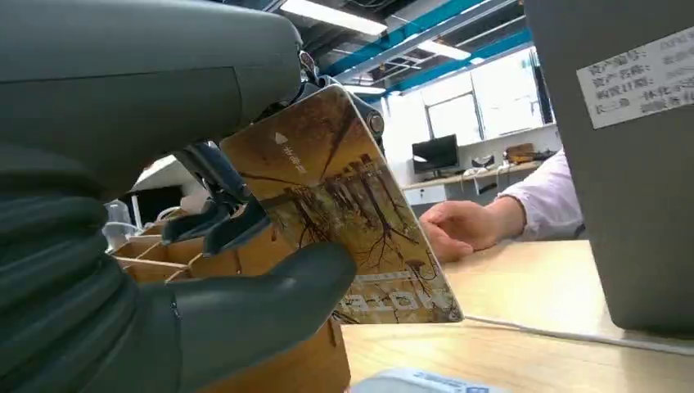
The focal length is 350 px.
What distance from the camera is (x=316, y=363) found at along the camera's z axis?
0.199m

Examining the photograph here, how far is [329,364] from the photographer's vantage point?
0.669 feet

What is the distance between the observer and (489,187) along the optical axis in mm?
2533

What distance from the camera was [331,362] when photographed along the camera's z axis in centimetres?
20.5
